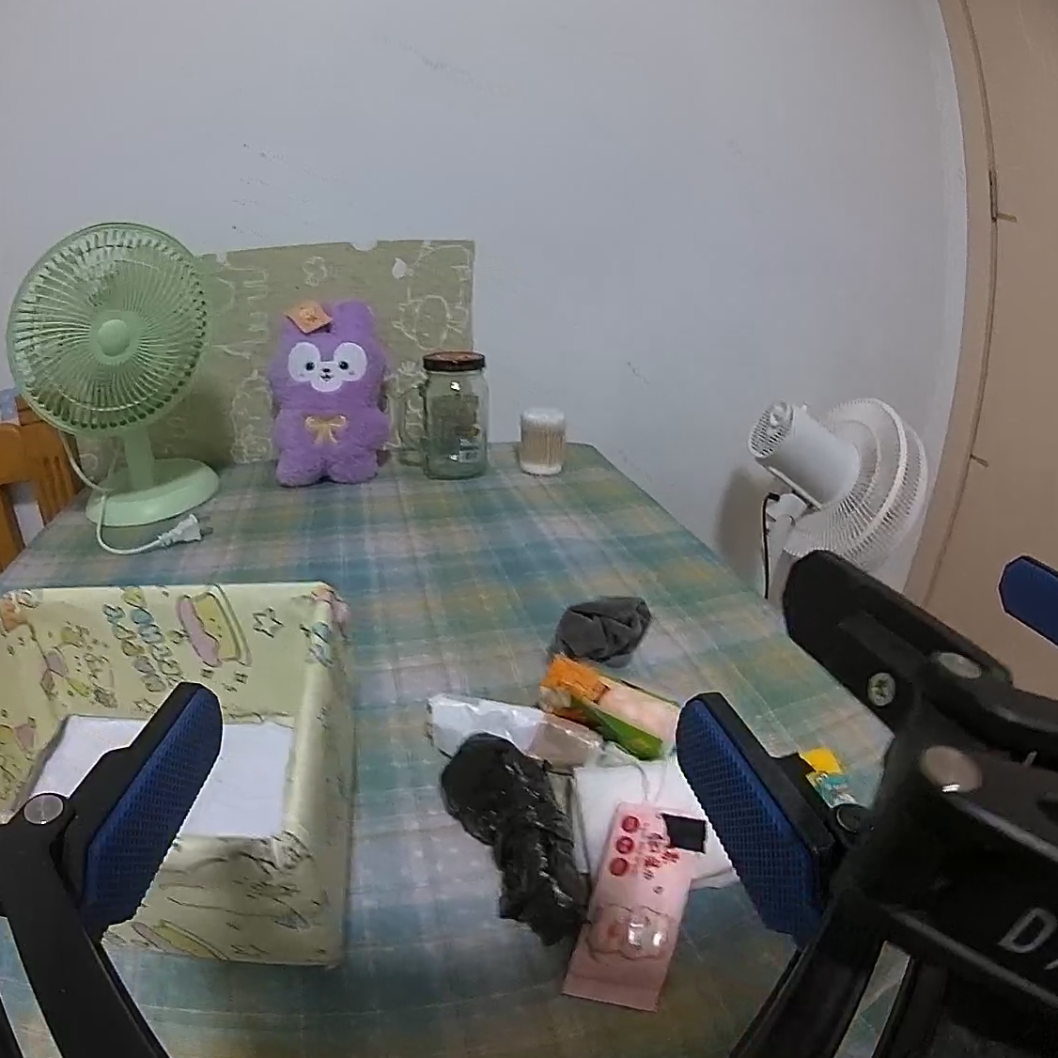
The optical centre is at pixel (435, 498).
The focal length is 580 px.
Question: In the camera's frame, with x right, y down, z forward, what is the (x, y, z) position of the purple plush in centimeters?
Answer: [-13.4, -17.1, 63.2]

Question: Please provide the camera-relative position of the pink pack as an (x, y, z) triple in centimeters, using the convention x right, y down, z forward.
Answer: [7.2, 16.8, 17.8]

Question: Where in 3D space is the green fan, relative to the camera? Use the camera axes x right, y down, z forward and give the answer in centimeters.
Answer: [-31.0, -18.2, 44.4]

